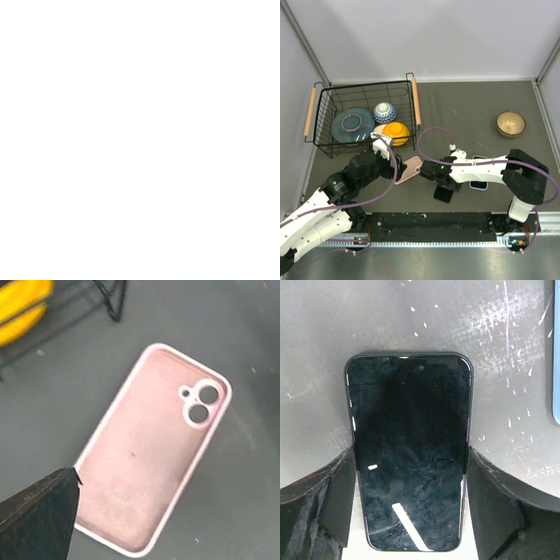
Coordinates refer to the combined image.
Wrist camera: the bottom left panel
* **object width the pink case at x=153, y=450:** 7.9cm
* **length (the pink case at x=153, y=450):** 15.5cm
